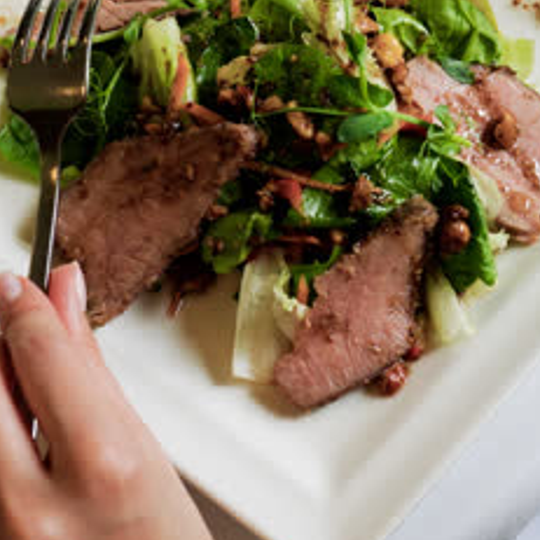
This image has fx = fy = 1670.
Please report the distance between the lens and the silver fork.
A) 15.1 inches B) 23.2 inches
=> B
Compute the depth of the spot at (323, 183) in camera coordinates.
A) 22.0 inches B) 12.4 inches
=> A
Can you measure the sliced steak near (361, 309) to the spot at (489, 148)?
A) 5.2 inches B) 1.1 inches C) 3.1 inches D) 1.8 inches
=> C
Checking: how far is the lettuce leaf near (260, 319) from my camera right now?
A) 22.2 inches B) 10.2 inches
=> A
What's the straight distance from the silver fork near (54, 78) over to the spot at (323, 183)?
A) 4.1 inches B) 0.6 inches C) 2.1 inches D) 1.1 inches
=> A
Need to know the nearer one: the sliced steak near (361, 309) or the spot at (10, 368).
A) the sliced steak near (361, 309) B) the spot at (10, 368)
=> B
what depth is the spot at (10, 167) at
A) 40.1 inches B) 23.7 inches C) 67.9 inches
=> B
